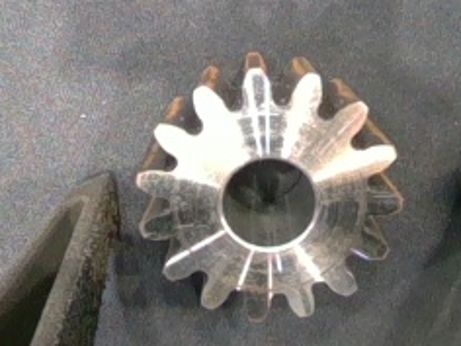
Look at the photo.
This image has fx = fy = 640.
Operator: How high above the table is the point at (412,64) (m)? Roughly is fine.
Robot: Its height is 0.00m.
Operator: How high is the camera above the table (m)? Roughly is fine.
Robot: It's 0.12m up.
